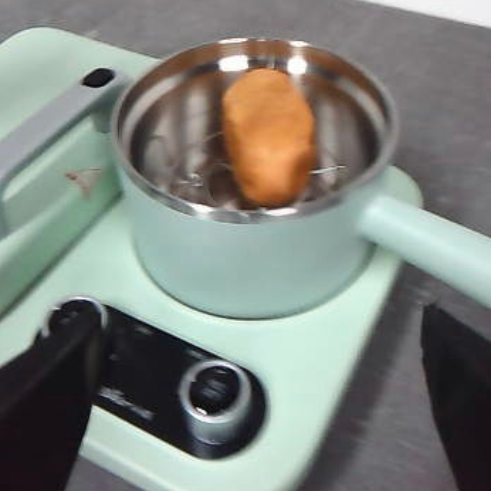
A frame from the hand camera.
Prompt: If someone viewed this photo upside down, would the steamer look higher than the potato to them?
Response: yes

Prompt: Rotate this image 180 degrees: would the steamer then appear lower than the potato?
Response: no

